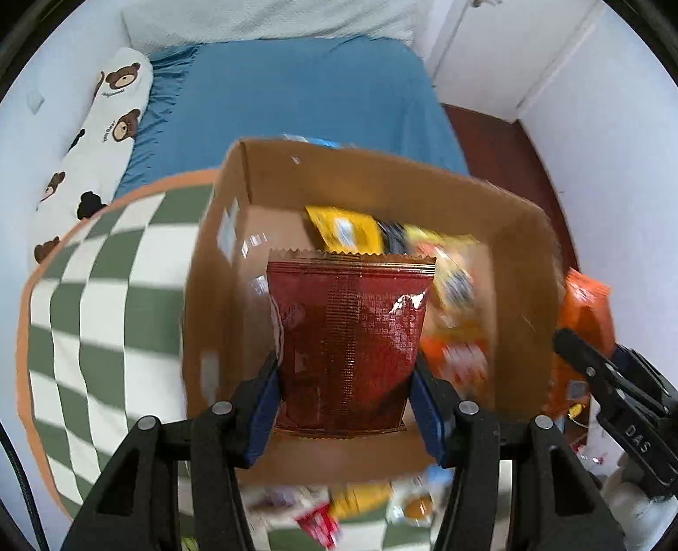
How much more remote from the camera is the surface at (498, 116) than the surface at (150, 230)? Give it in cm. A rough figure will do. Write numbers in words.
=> one hundred twenty centimetres
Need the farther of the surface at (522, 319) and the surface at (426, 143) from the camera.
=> the surface at (426, 143)
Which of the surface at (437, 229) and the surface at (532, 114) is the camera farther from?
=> the surface at (532, 114)
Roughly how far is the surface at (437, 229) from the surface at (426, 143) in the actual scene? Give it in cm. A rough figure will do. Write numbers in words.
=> sixty-two centimetres
